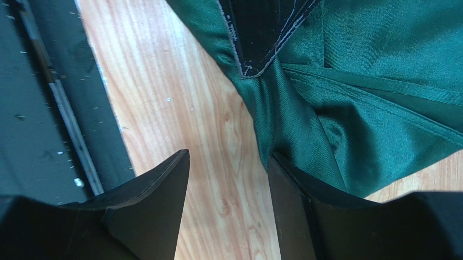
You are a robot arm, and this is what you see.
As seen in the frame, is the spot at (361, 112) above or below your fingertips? above
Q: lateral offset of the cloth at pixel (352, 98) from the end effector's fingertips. right by 3.4 in
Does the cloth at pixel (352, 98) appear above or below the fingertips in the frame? above
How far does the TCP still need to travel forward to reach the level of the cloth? 1.5 in
